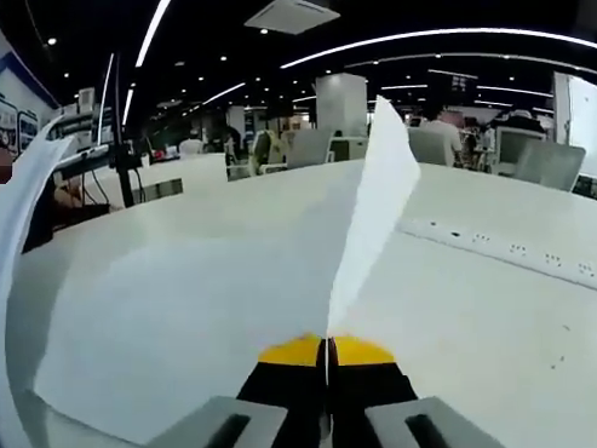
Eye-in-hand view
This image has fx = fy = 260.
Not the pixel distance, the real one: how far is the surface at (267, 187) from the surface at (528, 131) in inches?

77.8 inches

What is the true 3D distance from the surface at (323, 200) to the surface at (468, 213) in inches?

8.6 inches

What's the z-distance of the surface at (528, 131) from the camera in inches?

47.9 inches

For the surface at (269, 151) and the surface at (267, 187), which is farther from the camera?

The surface at (269, 151)

